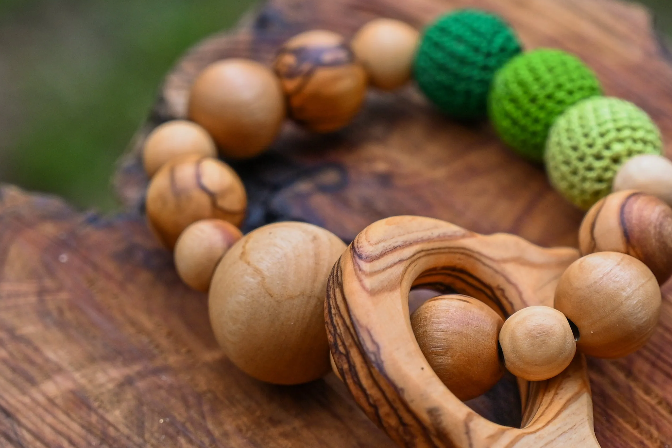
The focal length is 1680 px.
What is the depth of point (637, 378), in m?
0.318
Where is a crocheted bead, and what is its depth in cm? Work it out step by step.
Pixel: (596, 147)
Edges: (551, 183), (641, 110)
Span in pixels = √((641 − 551)² + (183 − 110)²) = 116 px
Physical span ≈ 2.3 cm
Depth = focal length × physical span ÷ span in pixels = 1680 × 2.3 ÷ 116 = 33.3 cm
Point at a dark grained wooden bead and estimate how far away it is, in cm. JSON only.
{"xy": [635, 231], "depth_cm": 30.9}
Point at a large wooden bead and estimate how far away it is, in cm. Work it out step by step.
Pixel: (276, 300)
Edges: (265, 380), (286, 221)
Span in pixels = √((286 − 265)² + (380 − 221)²) = 160 px
Physical span ≈ 2.9 cm
Depth = focal length × physical span ÷ span in pixels = 1680 × 2.9 ÷ 160 = 30.4 cm
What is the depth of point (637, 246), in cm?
31.0
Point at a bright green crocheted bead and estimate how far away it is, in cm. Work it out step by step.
Pixel: (536, 96)
Edges: (499, 134), (576, 57)
Span in pixels = √((576 − 499)² + (134 − 57)²) = 109 px
Physical span ≈ 2.3 cm
Depth = focal length × physical span ÷ span in pixels = 1680 × 2.3 ÷ 109 = 35.4 cm
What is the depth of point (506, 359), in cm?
29.4
